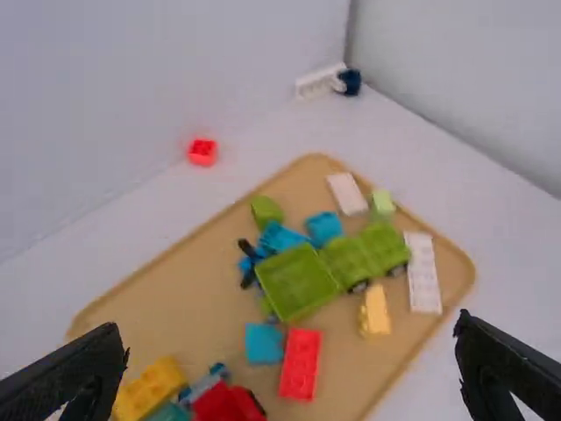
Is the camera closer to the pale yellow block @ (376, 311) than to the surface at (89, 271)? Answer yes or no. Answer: yes
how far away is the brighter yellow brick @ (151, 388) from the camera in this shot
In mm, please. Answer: 302 mm
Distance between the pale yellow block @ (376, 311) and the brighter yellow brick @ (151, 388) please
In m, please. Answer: 0.218 m
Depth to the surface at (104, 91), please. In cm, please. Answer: 37.0 cm
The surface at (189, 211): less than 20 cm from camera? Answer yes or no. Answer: no
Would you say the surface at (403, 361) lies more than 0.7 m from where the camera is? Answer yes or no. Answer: no
